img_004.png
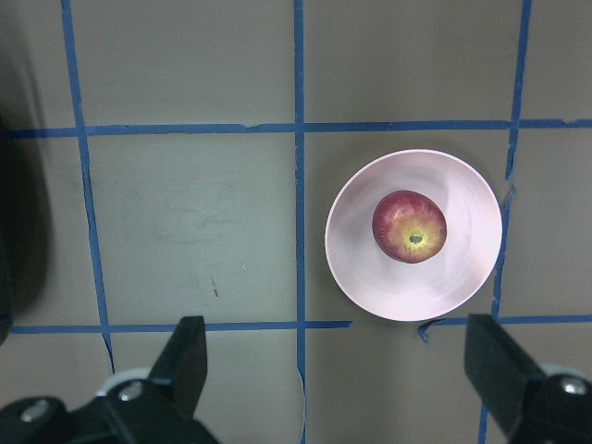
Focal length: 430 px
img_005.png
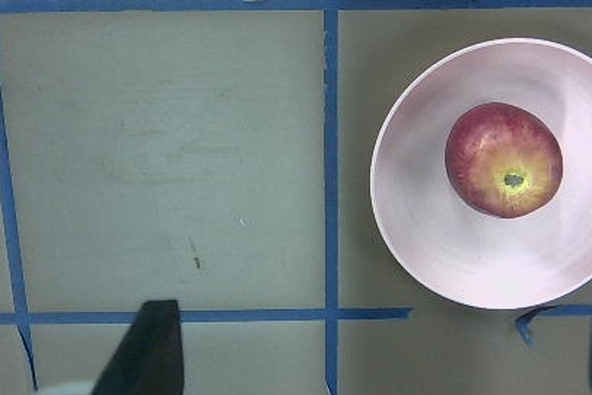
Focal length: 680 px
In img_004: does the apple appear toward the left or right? right
